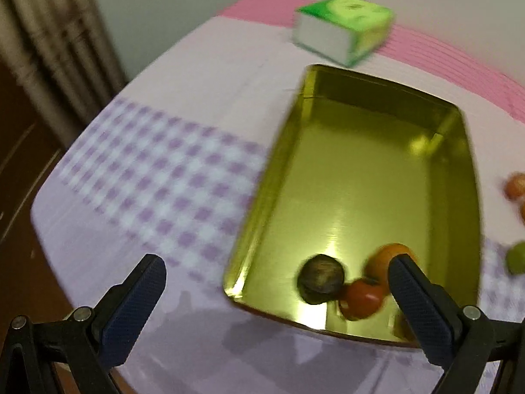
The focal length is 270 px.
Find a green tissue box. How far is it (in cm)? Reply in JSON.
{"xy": [344, 30], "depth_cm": 29.7}
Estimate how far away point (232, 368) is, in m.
0.157
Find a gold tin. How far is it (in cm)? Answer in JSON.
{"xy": [365, 154], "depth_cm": 25.7}
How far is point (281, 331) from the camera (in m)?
0.174
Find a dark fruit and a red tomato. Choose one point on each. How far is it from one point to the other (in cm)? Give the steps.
Dark fruit: at (320, 277), depth: about 17.5 cm
Red tomato: at (361, 299), depth: about 16.2 cm
Gap across the image: about 3.0 cm
Depth gap = 17.5 - 16.2 = 1.3 cm
Distance = sqrt(gap across the image^2 + depth gap^2) = sqrt(3.0^2 + 1.3^2) = 3.3 cm
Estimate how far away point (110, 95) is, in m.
0.958
